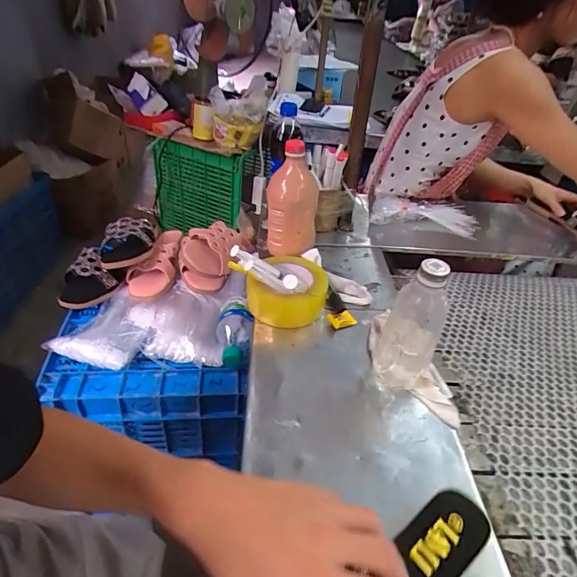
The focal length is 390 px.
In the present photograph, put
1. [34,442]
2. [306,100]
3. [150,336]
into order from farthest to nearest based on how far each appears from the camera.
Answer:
[306,100]
[150,336]
[34,442]

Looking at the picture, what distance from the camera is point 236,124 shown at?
131.4cm

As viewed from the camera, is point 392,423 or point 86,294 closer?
point 392,423

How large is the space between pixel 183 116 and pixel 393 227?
1046mm

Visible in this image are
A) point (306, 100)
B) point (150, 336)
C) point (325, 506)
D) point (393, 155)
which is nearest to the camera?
point (325, 506)

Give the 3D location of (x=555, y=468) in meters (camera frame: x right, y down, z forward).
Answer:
(0.312, 0.210, 0.459)

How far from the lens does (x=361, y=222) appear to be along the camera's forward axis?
86.1 cm

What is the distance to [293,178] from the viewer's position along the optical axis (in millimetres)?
625

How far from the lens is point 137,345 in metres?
0.633

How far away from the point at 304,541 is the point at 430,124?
2.699 feet

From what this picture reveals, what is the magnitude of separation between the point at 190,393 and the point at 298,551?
37.0cm

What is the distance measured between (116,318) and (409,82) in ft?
5.241

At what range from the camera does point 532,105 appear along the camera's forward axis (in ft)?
2.829

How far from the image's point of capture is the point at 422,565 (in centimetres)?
33.5

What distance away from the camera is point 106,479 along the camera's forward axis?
0.313 metres

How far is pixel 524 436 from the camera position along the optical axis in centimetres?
49.1

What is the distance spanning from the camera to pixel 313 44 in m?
2.054

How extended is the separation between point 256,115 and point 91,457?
1202mm

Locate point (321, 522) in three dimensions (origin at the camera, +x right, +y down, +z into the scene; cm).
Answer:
(2.4, 16.8, 28.3)

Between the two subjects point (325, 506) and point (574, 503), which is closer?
point (325, 506)

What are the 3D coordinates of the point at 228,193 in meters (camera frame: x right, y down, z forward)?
(-0.222, -0.351, 1.453)

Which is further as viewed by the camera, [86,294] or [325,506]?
[86,294]

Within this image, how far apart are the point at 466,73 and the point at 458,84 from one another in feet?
0.075
